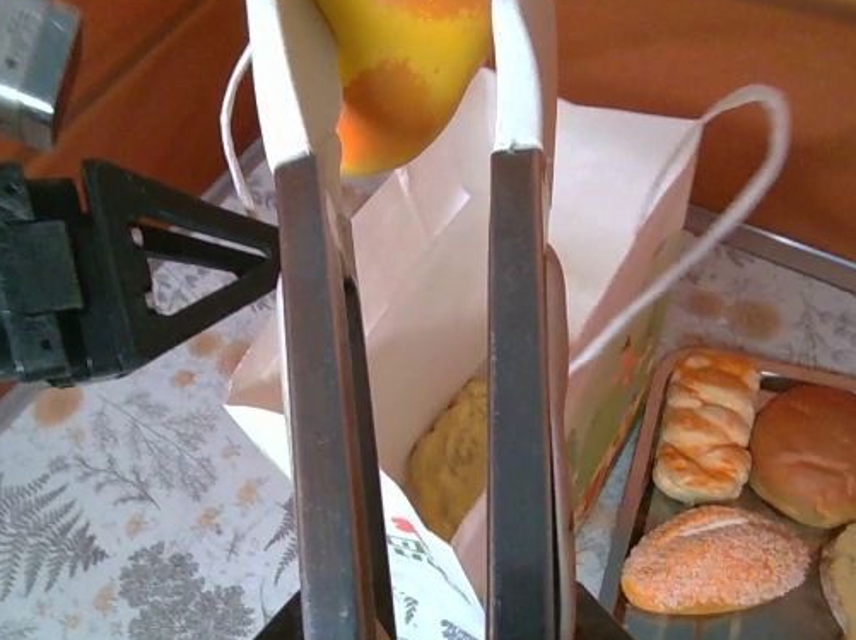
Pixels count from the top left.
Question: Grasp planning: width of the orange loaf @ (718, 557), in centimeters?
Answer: About 6.6 cm

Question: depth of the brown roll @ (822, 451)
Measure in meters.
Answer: About 0.424 m

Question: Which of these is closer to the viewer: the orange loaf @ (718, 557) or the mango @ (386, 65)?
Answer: The mango

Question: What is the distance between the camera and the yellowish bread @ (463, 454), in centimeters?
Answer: About 44.8 cm

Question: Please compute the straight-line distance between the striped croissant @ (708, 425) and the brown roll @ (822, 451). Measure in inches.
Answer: About 2.8 in

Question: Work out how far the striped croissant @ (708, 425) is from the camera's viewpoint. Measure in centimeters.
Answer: About 44.5 cm

